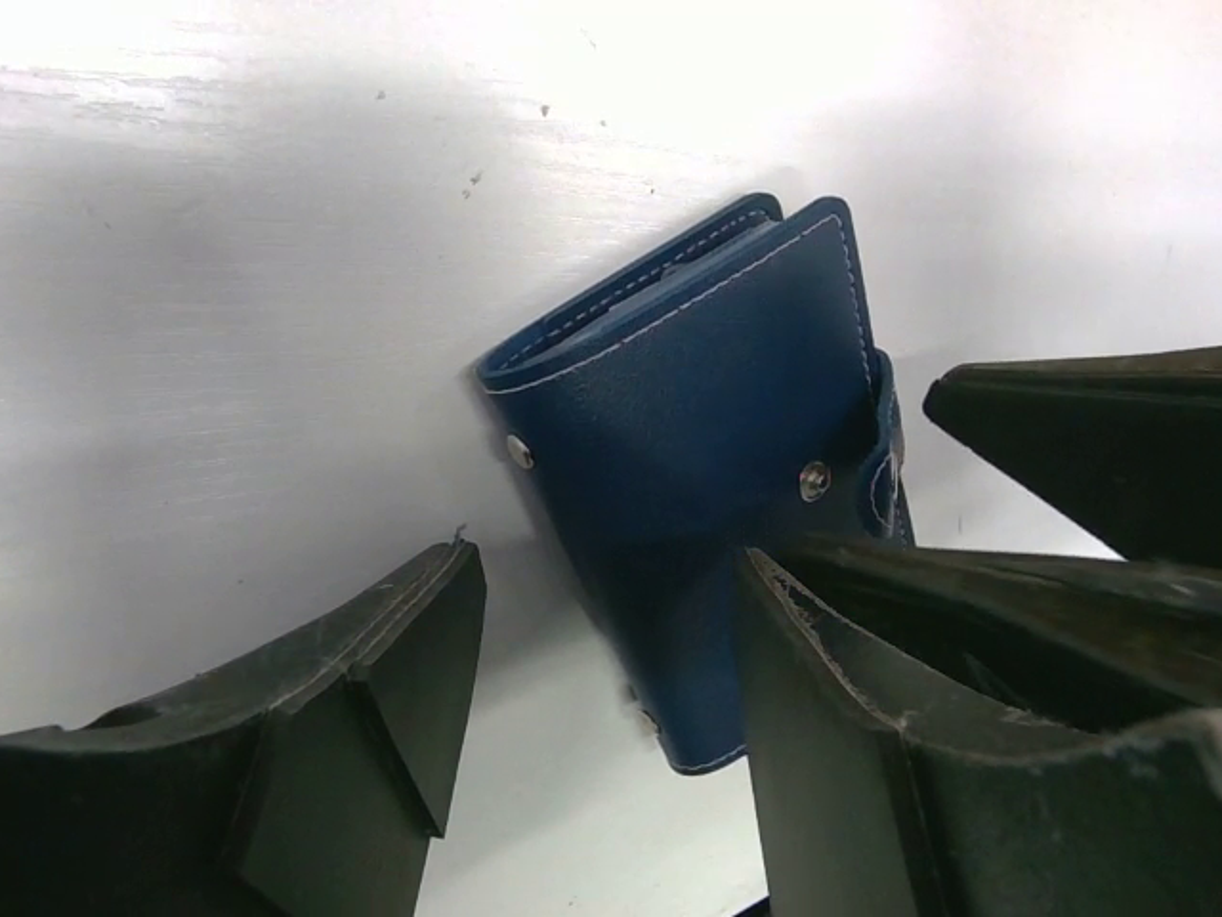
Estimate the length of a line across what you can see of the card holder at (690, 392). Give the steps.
Physical size ≈ 7.7 cm
Edges: (571, 564), (894, 399)
Size in pixels = √((894 − 571)² + (564 − 399)²) = 363 px
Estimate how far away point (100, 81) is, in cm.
10.5
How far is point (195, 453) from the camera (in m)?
0.12
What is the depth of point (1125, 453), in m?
0.17
